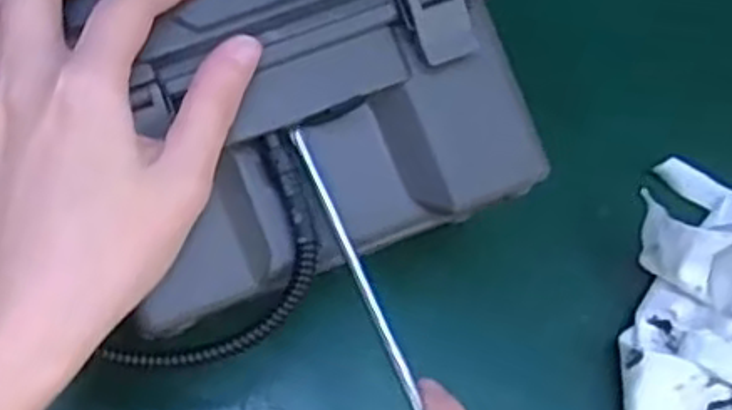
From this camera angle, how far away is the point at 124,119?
30.5 cm

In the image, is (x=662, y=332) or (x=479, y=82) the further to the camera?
(x=662, y=332)

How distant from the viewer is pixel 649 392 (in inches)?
17.01

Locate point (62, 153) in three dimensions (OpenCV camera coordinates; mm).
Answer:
(-94, -16, 295)

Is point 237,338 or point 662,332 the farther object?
point 662,332

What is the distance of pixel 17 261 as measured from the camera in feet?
0.970

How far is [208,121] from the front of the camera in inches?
12.69

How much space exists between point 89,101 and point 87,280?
2.20 inches

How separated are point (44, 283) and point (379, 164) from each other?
0.133m

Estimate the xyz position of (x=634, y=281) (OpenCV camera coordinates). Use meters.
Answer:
(0.117, 0.035, 0.455)

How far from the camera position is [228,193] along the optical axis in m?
0.350

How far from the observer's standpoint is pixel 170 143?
316 mm

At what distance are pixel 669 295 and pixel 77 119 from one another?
278 mm

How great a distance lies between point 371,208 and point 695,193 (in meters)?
0.187

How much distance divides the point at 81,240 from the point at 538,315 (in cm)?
22.4

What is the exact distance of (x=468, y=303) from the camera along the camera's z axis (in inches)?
17.54

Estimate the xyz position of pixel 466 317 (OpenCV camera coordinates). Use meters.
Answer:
(0.043, 0.050, 0.445)

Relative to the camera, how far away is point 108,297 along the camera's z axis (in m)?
0.303

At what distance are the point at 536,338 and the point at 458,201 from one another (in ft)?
0.357

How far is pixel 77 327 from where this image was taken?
30.1cm
